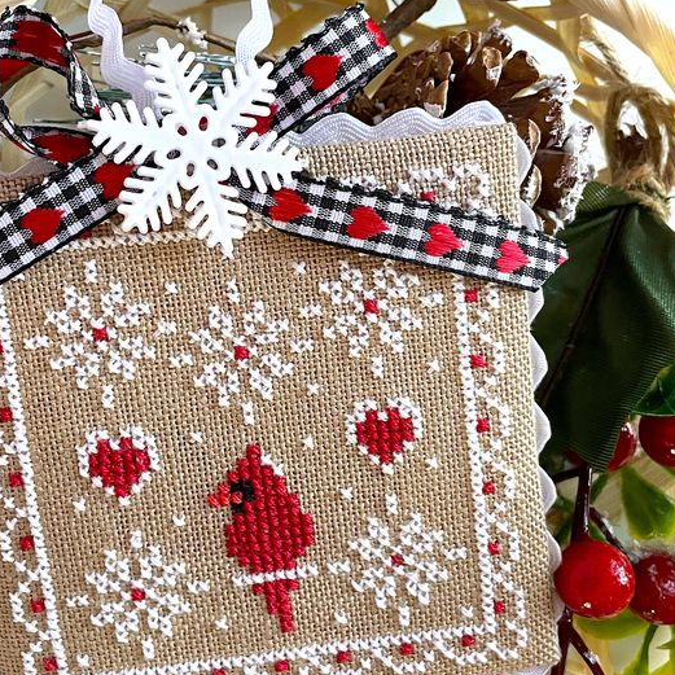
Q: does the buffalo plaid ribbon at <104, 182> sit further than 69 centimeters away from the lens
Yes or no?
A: no
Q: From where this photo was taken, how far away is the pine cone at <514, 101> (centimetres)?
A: Close to 31.1 centimeters.
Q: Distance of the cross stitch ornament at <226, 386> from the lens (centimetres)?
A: 29.5 centimeters from the camera.
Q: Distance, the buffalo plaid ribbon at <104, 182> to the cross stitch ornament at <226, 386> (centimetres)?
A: They're about 4.2 centimeters apart.
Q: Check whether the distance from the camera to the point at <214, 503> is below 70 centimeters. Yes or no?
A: yes
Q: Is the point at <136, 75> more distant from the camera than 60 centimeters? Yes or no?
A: no
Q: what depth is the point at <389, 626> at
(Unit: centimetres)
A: The point at <389, 626> sits about 30.2 centimeters away.
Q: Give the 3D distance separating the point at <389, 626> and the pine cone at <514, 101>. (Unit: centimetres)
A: It comes to 9.9 centimeters.
